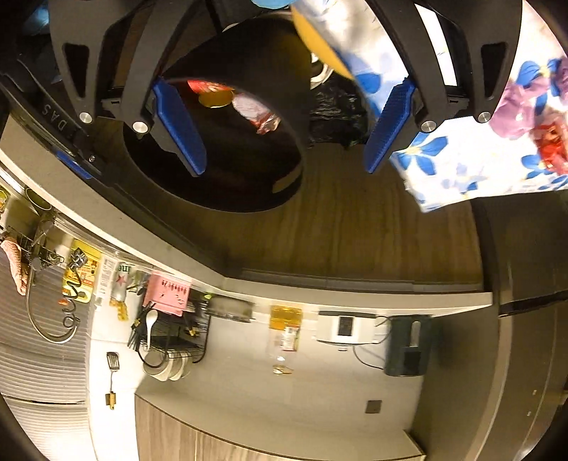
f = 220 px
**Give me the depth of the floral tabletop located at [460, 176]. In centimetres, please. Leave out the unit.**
26

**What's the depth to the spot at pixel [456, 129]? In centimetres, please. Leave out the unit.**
19

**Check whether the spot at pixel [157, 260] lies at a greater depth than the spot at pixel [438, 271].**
No.

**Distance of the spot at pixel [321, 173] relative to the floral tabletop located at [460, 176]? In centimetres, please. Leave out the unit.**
63

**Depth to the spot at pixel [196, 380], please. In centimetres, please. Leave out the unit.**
108

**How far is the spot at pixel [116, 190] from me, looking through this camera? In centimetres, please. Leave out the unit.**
31

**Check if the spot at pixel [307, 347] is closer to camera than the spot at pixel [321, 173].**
No.

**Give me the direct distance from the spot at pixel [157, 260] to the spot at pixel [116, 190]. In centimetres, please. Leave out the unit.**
17

